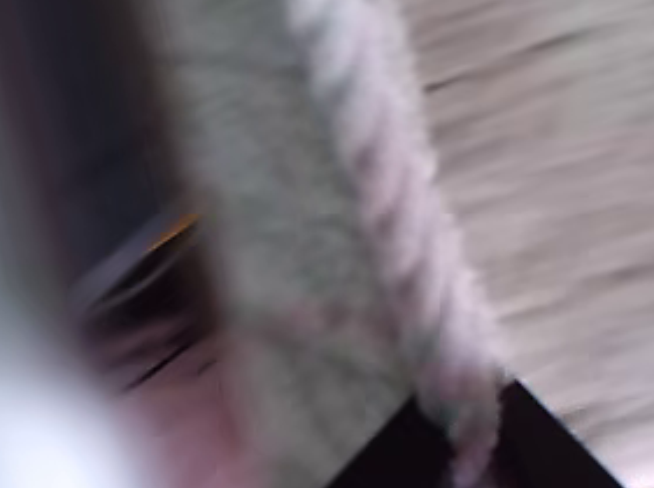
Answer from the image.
[INFO] the point at (573, 389) distance from lens: 18.6 cm.
[INFO] the point at (552, 175) distance from lens: 17.8 cm.
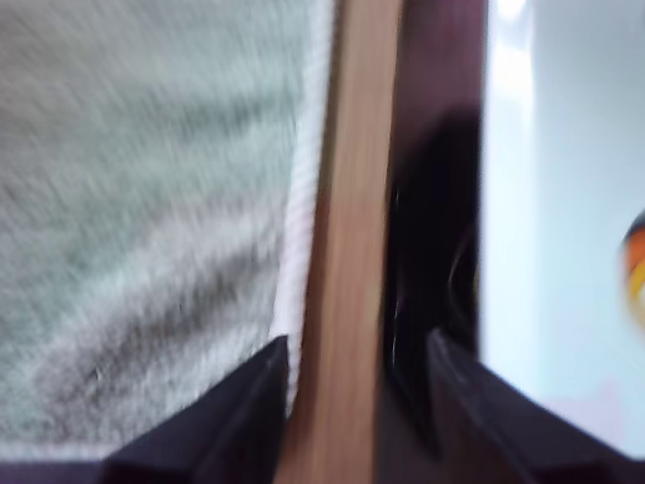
[INFO] the bare desk strip near (348, 235) distance from lens: 21.1 cm.
[INFO] the point at (530, 282) distance from lens: 20.3 cm.
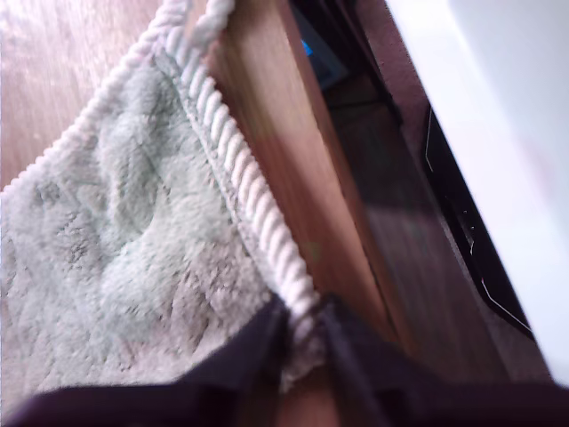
[INFO] the point at (312, 301) distance from lens: 12.2 cm.
[INFO] the tea towel near (133, 249) distance from lens: 15.4 cm.
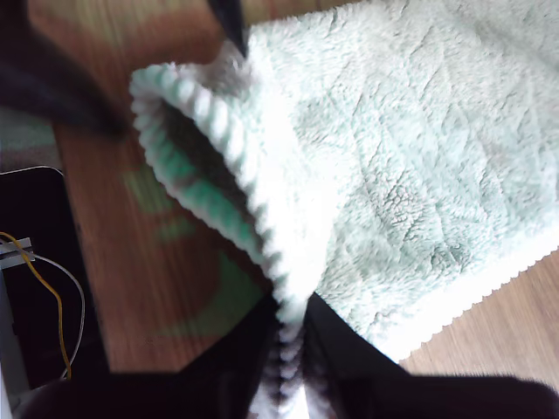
[INFO] the hem near (219, 131) distance from lens: 10.6 cm.
[INFO] the point at (525, 238) distance from lens: 17.1 cm.
